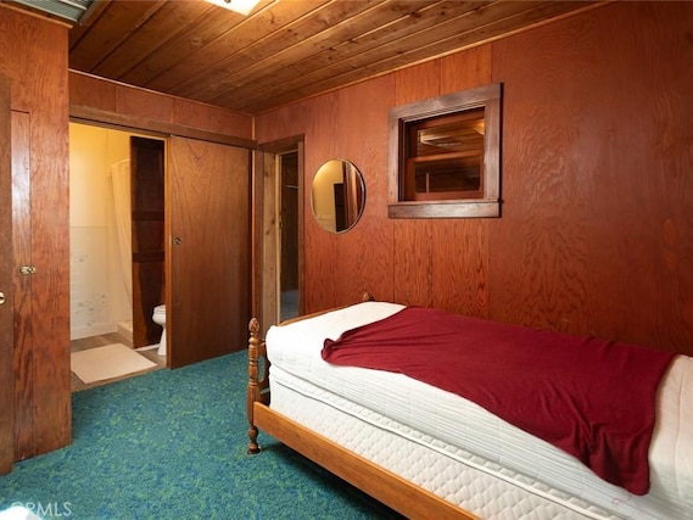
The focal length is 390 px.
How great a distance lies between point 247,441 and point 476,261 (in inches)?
68.8

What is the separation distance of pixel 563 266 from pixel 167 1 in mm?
2457

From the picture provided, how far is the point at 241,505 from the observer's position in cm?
173

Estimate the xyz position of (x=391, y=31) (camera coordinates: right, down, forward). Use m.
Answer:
(0.26, -1.30, 2.19)

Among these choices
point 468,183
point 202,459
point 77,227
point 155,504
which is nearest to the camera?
point 155,504

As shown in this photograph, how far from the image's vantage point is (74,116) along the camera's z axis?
2.71m

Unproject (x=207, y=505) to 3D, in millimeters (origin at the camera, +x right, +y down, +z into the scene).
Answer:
(-614, 1093, 1735)

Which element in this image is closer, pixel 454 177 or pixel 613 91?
pixel 613 91

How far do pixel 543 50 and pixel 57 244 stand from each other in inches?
114

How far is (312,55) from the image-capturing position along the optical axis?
8.30 ft

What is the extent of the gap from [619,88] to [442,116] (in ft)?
3.33

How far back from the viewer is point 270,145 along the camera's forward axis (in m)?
3.76

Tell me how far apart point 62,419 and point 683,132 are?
138 inches

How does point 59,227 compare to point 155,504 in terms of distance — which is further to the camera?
point 59,227

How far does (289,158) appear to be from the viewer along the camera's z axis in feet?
20.0

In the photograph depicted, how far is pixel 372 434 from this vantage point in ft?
5.31

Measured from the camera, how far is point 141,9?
6.62 feet

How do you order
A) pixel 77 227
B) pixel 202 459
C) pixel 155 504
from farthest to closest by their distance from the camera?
pixel 77 227, pixel 202 459, pixel 155 504

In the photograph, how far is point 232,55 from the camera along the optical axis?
8.35 feet

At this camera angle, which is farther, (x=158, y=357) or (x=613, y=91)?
(x=158, y=357)

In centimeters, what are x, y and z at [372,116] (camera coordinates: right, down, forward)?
(20, -108, 291)

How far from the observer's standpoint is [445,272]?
257 centimetres

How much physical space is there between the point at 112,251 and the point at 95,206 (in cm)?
51
